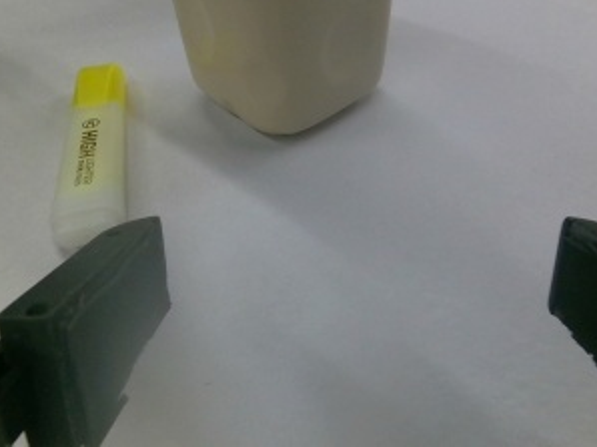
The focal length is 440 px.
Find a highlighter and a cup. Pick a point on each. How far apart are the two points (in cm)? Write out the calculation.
Highlighter: pixel (89, 155), depth ≈ 17.7 cm
Cup: pixel (281, 37), depth ≈ 16.3 cm
Difference in the image plane ≈ 9.1 cm
Depth difference = 17.7 - 16.3 = 1.4 cm
Total distance = √(difference in the image plane² + depth difference²) = √(9.1² + 1.4²) = 9.2 cm
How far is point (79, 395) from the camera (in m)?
0.062
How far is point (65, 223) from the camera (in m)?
0.156
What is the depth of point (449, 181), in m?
0.185
